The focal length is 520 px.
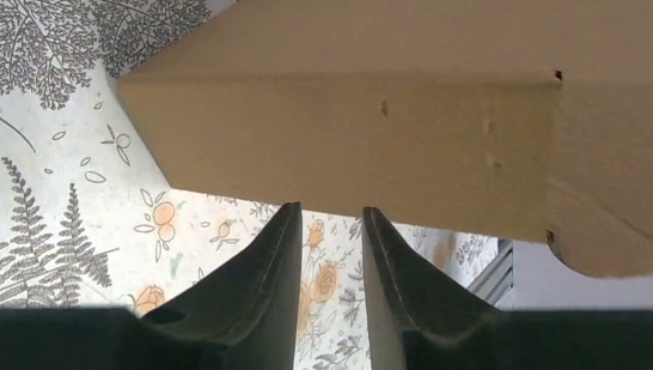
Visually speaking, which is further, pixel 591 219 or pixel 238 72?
pixel 238 72

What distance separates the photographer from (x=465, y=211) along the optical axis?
17.1 centimetres

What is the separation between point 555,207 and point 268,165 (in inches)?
4.26

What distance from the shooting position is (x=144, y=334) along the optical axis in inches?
1.64

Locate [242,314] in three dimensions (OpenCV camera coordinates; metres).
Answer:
(-0.012, 0.019, 0.077)

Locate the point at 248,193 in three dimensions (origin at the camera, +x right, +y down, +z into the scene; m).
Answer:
(-0.034, 0.003, 0.227)

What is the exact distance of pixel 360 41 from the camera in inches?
7.09

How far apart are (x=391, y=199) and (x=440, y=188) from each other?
0.069 feet

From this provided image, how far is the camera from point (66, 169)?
0.698 ft

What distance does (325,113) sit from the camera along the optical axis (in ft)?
0.570

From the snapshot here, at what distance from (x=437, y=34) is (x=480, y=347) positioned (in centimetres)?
14.3

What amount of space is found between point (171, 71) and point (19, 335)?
0.191m

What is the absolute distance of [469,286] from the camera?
65.8 cm

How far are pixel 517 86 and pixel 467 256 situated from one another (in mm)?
536

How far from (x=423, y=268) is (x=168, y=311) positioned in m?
0.047

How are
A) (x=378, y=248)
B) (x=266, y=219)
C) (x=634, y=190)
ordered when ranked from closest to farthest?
(x=378, y=248)
(x=634, y=190)
(x=266, y=219)

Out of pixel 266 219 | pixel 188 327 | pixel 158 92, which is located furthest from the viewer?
pixel 266 219

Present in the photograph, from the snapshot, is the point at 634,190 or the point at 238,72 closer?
the point at 634,190

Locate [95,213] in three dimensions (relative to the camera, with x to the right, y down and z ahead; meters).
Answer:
(-0.099, 0.012, 0.225)

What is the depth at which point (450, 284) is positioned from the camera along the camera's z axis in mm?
91

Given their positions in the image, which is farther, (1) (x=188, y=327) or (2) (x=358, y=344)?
(2) (x=358, y=344)

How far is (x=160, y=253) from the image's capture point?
0.839 feet

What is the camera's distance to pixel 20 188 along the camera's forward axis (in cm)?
19.9
